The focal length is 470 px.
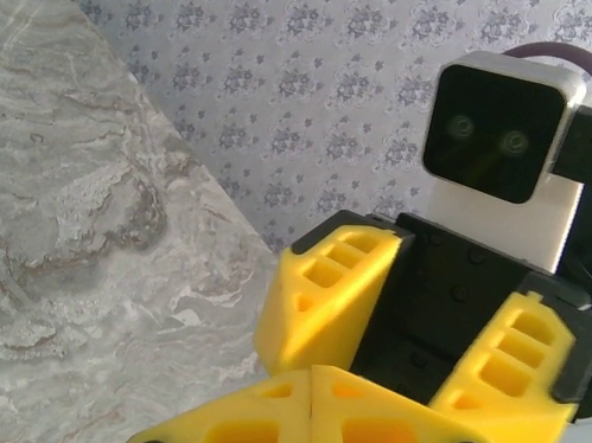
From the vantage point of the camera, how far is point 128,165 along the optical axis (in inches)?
21.57

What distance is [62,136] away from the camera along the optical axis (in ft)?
1.609

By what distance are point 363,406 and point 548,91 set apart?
113mm

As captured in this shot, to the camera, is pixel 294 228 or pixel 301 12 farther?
pixel 294 228

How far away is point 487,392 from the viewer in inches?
4.17

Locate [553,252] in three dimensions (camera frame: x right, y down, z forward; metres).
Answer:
(0.089, 0.011, 0.158)

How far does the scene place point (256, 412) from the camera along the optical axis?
7.1 centimetres

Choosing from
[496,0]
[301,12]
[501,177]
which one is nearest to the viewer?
[501,177]

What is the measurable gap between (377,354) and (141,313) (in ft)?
1.044

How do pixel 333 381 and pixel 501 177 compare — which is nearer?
pixel 333 381

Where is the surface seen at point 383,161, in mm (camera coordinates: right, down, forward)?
(129, -88, 680)

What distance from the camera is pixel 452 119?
0.156 m

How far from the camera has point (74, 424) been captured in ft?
1.111

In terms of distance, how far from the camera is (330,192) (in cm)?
71.8

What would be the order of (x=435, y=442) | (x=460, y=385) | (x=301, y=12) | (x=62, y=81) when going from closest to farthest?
1. (x=435, y=442)
2. (x=460, y=385)
3. (x=62, y=81)
4. (x=301, y=12)

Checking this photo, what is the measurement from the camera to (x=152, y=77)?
0.739 meters

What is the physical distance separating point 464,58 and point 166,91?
661mm

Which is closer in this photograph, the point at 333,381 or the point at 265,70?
the point at 333,381

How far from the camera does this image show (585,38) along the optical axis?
561 mm

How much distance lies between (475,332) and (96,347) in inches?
12.83

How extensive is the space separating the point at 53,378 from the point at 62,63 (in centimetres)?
38.5

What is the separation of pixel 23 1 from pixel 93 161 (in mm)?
238

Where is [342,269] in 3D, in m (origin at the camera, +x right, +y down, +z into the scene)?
(0.014, 0.014, 0.140)
